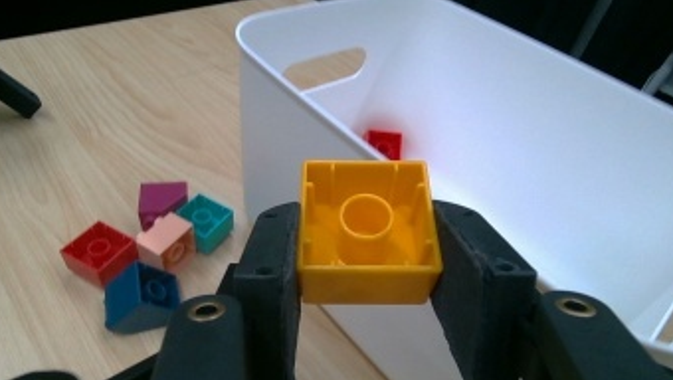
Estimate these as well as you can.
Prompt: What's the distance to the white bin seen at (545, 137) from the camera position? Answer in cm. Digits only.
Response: 30.3

